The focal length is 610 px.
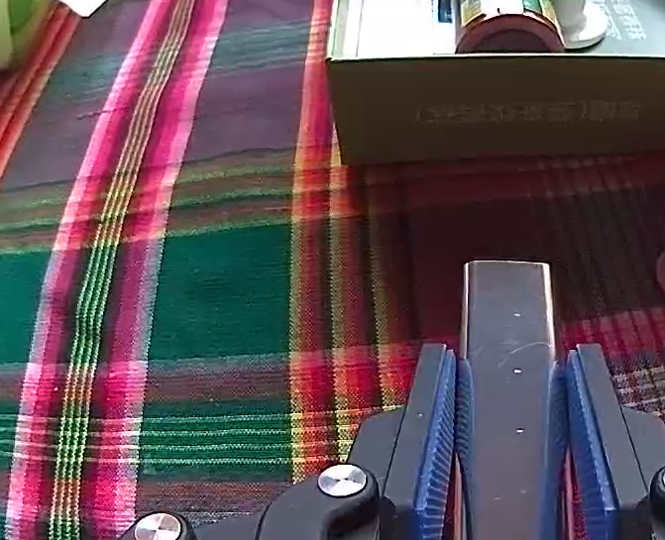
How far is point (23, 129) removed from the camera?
20.9cm

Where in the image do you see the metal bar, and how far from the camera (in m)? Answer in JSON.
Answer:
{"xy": [508, 325], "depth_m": 0.125}

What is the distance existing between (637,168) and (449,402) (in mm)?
93

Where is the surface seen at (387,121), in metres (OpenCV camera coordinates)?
(0.013, -0.037, 0.151)

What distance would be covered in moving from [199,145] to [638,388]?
141 millimetres

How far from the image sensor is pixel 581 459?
89 mm

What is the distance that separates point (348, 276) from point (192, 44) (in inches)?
4.88

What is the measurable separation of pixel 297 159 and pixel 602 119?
0.281 ft

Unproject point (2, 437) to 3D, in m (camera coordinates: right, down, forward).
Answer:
(-0.090, 0.045, 0.142)

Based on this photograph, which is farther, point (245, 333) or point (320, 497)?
point (245, 333)

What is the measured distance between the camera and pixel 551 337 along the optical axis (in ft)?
0.398

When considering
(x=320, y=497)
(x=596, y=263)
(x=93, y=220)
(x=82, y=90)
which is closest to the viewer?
(x=320, y=497)

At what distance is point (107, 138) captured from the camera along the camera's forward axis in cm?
19.6

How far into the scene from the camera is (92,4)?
0.217 metres

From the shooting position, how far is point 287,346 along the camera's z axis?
14.3 cm

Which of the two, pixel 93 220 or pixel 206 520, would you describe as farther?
pixel 93 220

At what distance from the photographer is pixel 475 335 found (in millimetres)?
125

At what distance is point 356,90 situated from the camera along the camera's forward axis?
0.144m
